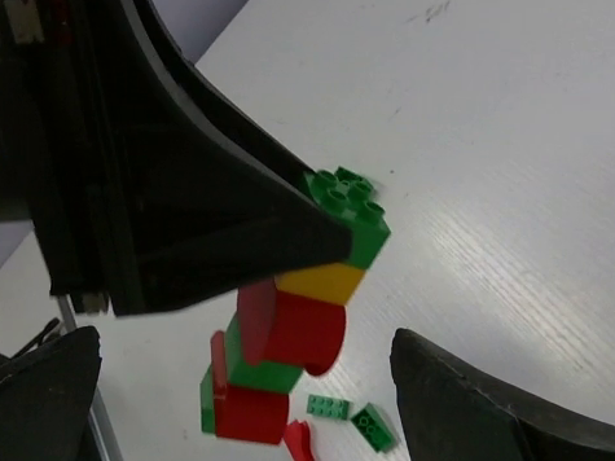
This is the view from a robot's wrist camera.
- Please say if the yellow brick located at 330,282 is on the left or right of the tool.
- right
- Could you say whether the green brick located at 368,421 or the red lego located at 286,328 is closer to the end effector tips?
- Closer one's the red lego.
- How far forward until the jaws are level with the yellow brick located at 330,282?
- Roughly 4.4 centimetres.
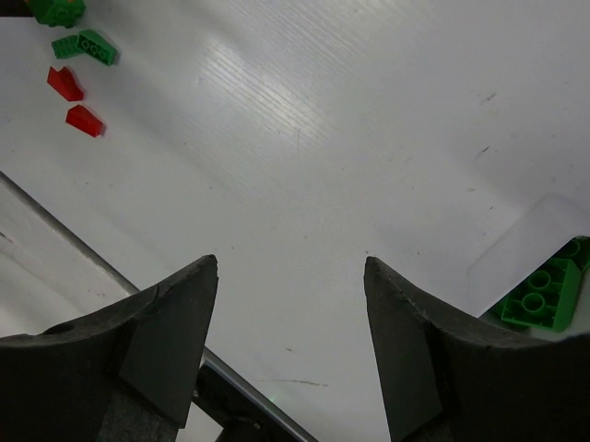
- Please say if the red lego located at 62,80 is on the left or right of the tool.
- left
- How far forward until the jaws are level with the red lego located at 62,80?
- Roughly 25.5 centimetres.
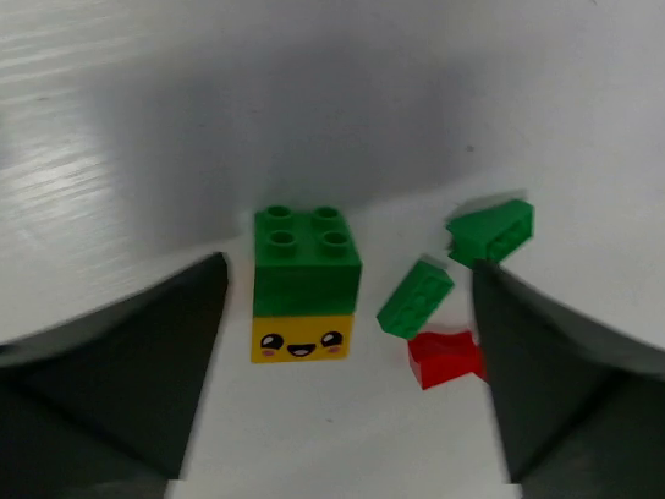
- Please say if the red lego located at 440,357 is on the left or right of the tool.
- right
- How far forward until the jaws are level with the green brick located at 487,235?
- Roughly 2.5 centimetres.
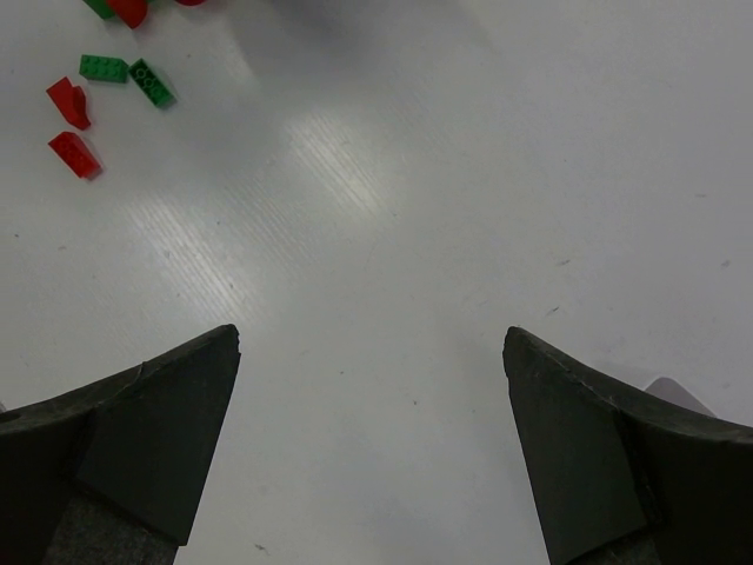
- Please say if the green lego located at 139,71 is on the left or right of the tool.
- left
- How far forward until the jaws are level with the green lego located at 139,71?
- Roughly 25.8 centimetres.
